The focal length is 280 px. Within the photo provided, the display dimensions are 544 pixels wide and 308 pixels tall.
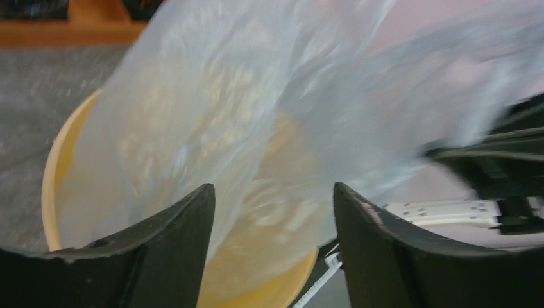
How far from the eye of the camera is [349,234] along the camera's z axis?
112 mm

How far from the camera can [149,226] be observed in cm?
8.9

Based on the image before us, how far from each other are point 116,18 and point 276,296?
1.535 feet

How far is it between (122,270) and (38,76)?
44.4cm

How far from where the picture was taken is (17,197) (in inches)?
12.67

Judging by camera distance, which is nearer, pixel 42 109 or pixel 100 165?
pixel 100 165

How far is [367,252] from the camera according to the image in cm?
9.2

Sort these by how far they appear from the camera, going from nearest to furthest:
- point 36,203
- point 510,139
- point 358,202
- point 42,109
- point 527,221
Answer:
point 358,202
point 510,139
point 36,203
point 42,109
point 527,221

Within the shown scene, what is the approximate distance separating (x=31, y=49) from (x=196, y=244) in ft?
1.439

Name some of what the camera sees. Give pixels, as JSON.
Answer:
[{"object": "bag", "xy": [269, 109]}]

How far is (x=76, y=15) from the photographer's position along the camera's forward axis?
0.388m

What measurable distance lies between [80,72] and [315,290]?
0.556 metres

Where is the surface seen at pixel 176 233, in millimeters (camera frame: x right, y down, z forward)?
(-33, 26, 90)

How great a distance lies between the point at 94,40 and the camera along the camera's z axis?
0.427 m

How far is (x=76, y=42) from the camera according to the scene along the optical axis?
41.1 cm

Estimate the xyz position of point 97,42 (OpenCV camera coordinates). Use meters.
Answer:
(-0.281, -0.176, 0.430)

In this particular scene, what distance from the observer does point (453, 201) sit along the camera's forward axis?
52.7 cm

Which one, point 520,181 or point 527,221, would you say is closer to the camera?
point 520,181
